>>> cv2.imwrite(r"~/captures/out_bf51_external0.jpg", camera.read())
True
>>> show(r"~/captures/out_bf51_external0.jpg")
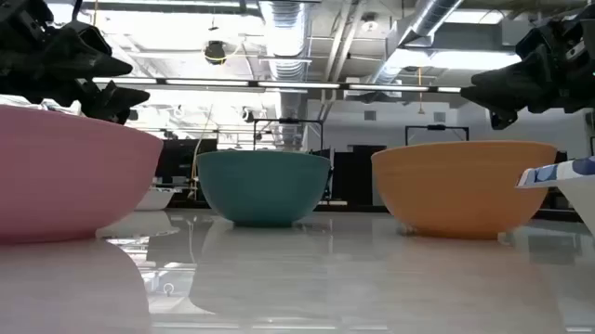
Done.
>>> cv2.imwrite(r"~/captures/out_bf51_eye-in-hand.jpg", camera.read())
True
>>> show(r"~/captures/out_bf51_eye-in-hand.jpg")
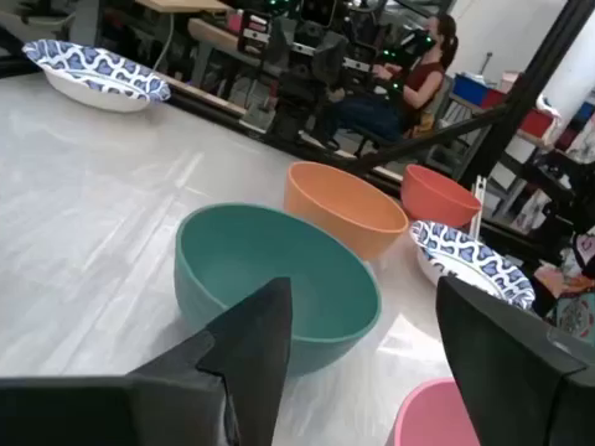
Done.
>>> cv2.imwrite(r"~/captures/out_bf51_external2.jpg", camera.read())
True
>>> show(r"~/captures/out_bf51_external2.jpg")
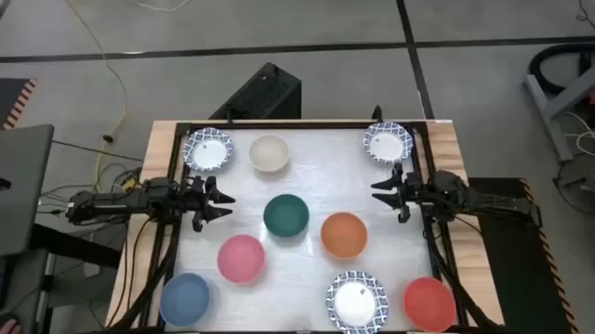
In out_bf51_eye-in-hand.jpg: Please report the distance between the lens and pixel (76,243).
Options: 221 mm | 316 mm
316 mm
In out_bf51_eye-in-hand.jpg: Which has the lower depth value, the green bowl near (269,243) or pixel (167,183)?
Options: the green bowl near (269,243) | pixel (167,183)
the green bowl near (269,243)
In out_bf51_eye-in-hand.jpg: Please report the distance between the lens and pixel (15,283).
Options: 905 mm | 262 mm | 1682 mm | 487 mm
262 mm
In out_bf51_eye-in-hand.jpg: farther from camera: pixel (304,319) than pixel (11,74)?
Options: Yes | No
No
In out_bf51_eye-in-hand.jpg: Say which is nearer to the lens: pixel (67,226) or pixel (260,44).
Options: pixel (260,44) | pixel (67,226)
pixel (67,226)
